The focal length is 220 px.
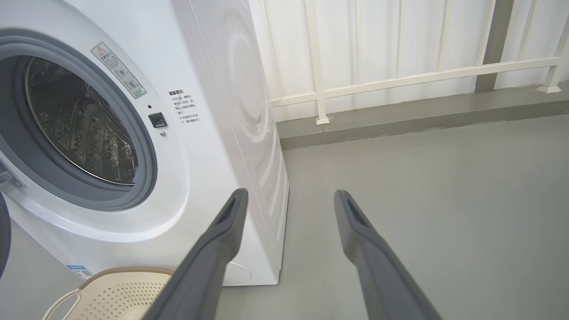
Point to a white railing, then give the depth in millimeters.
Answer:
(400,80), 999 millimeters

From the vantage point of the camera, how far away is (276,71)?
1014 millimetres

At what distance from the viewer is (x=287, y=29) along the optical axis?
93.5 cm

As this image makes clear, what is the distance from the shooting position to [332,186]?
0.810 metres

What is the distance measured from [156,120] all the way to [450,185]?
0.821 m

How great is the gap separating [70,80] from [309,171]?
796 millimetres

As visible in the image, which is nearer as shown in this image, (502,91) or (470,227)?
(470,227)

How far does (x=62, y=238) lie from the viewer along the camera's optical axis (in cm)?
47.3

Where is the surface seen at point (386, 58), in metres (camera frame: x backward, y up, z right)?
(-0.988, 0.465, 0.468)

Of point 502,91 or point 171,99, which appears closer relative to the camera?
point 171,99

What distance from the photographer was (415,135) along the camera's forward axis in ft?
3.303

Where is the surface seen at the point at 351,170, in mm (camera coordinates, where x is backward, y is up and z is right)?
(-873, -45, 269)

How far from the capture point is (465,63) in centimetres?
97.7

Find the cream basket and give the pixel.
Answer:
(116, 289)

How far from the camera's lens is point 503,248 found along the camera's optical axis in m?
0.470

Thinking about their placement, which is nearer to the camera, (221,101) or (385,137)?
(221,101)

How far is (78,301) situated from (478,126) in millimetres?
1509

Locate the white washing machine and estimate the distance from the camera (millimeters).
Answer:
[213, 146], 318 millimeters

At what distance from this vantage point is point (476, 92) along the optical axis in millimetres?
1076

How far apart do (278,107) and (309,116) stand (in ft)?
0.534
